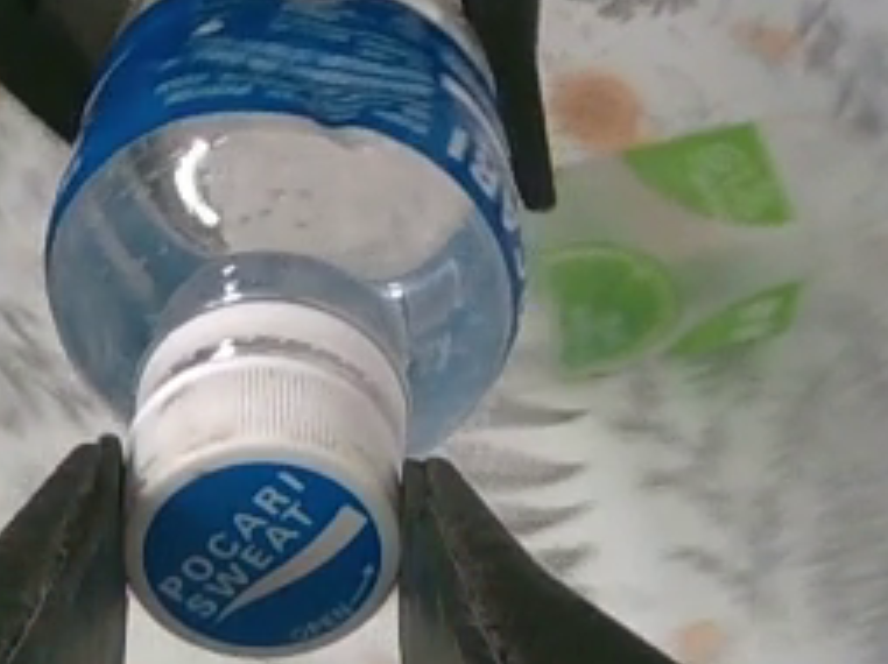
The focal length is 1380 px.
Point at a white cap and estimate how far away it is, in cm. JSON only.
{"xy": [267, 417], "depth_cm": 13.6}
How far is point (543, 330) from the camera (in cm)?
39.9
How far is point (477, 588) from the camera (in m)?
0.11
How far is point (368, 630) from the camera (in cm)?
9.4
